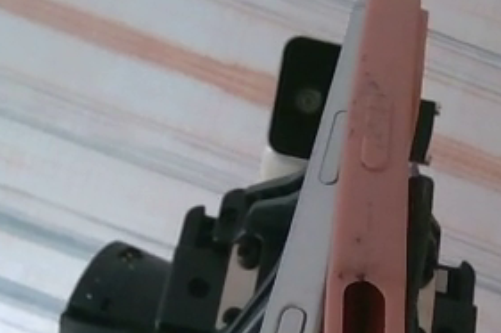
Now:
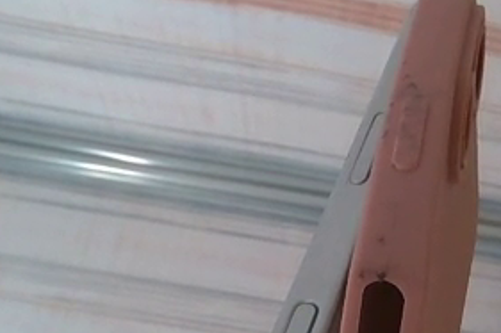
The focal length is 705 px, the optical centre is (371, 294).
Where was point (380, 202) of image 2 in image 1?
moved
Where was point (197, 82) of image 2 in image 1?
out of view
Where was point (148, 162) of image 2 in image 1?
out of view
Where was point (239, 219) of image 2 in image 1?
out of view
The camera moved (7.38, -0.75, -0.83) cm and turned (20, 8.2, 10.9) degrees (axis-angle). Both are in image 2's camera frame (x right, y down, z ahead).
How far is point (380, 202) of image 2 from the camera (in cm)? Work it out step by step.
In image 1: it moved, so can't triangulate
Depth by eye: about 8.5 cm
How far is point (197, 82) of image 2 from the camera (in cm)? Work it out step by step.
In image 1: out of view, so can't triangulate
Depth by eye: about 69.6 cm
